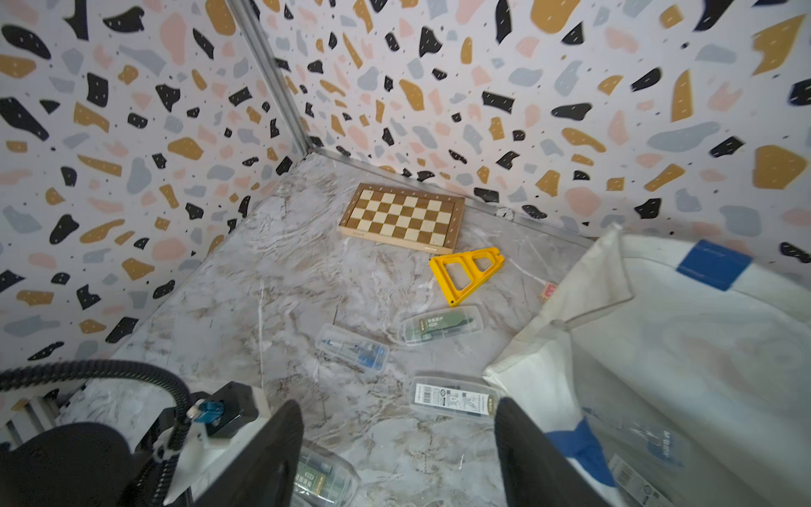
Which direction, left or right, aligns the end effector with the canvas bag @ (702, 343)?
right
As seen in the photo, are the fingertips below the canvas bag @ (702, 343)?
yes
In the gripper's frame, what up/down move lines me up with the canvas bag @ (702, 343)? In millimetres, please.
down: 131 mm
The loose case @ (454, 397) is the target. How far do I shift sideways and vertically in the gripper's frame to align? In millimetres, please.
right: 75 mm; down: 265 mm
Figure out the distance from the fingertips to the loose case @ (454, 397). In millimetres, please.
348 mm
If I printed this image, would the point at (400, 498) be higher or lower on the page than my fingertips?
lower
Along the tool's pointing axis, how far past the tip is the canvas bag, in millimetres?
171 mm
